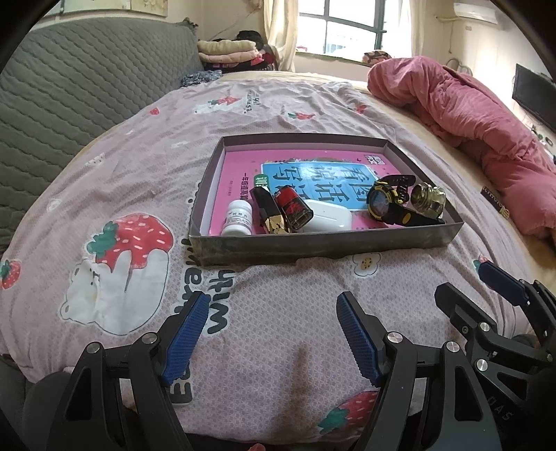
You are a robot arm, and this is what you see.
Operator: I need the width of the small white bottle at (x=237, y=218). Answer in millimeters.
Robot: Maybe 24 mm.
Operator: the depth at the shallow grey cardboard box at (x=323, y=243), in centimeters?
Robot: Maybe 18.0 cm.
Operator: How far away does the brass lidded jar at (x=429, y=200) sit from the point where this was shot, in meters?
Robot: 0.196 m, roughly.
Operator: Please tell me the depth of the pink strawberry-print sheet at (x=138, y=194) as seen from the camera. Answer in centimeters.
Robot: Somewhere near 25.8 cm.
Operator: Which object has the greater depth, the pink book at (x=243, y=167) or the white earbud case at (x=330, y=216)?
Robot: I'd go with the pink book.
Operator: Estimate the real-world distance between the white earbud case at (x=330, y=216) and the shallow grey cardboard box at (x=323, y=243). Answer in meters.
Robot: 0.033 m or so.
